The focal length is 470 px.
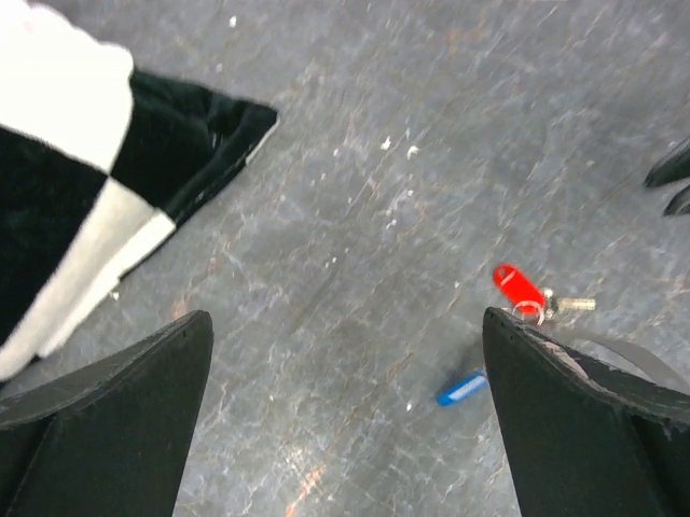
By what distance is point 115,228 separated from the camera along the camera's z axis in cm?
34.1

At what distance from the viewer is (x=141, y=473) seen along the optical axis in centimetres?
9.9

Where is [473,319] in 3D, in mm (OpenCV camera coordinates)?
(104, 49, 376)

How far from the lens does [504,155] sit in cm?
41.5

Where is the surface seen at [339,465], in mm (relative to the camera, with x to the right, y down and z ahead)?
(-4, 156, 348)

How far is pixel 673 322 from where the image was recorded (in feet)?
1.220

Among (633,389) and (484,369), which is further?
(484,369)

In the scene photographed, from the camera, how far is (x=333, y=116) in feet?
1.408

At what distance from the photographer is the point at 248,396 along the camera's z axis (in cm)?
36.2

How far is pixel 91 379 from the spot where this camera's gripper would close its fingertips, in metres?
0.076

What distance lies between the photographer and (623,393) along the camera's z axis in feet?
0.268

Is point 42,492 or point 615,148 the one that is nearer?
point 42,492

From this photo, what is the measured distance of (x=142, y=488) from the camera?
3.93 inches

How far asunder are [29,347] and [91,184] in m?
0.125

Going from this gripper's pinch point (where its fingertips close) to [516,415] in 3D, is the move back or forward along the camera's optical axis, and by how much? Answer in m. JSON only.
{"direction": "back", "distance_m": 0.031}

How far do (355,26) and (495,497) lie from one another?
43.3cm

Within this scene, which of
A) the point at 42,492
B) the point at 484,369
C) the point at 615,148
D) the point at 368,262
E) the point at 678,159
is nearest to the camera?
the point at 42,492

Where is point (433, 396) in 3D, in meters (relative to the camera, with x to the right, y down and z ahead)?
(0.069, 0.107, 0.360)

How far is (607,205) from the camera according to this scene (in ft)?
1.315

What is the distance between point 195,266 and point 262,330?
7.9 centimetres

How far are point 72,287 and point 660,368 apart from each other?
0.450 meters

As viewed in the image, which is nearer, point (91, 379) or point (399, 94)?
point (91, 379)

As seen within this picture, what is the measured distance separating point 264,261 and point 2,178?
7.31 inches

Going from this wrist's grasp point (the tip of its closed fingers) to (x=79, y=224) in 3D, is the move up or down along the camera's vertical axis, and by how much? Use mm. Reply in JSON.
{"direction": "up", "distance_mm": 42}

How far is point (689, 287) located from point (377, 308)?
0.260 m

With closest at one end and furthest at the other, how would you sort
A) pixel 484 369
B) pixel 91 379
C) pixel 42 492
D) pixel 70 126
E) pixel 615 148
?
pixel 42 492
pixel 91 379
pixel 70 126
pixel 484 369
pixel 615 148

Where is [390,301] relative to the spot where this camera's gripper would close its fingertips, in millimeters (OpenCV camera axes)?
(37, 16, 232)
